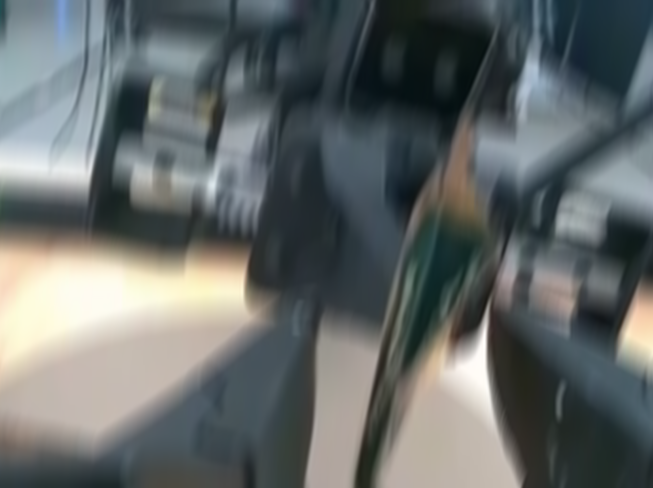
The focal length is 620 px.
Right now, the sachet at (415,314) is 2.1 cm from the gripper tips.
